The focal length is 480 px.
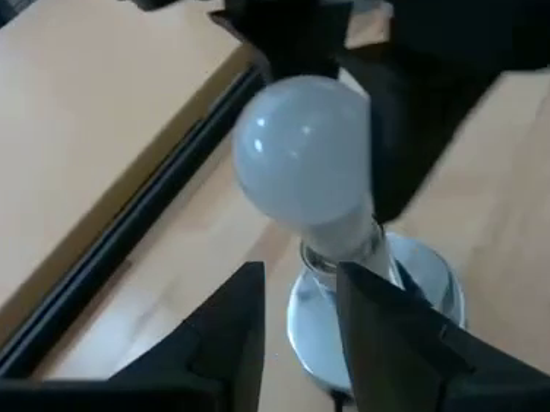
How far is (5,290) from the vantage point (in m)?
0.405

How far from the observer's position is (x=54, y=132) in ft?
1.868

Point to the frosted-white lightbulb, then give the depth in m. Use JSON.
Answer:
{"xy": [307, 152], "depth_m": 0.156}

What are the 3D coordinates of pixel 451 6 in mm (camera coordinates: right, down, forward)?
(34, -39, 92)

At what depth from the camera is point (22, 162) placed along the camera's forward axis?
1.794ft

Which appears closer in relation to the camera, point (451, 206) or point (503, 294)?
point (503, 294)

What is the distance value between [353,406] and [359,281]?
179 millimetres

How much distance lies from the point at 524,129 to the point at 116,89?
0.453 metres

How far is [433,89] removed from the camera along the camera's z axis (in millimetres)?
141

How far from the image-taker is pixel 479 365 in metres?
0.062

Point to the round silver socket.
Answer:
(429, 297)

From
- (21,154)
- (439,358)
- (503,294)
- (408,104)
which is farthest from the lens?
(21,154)

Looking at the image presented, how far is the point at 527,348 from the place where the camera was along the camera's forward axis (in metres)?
0.236

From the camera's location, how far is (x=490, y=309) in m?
0.254

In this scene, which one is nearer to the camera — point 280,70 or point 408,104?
point 408,104

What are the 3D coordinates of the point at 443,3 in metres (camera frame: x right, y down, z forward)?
(0.033, -0.040, 0.093)

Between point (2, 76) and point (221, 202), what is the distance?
2.022 ft

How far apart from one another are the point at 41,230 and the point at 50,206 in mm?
30

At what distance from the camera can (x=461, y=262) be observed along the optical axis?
278mm
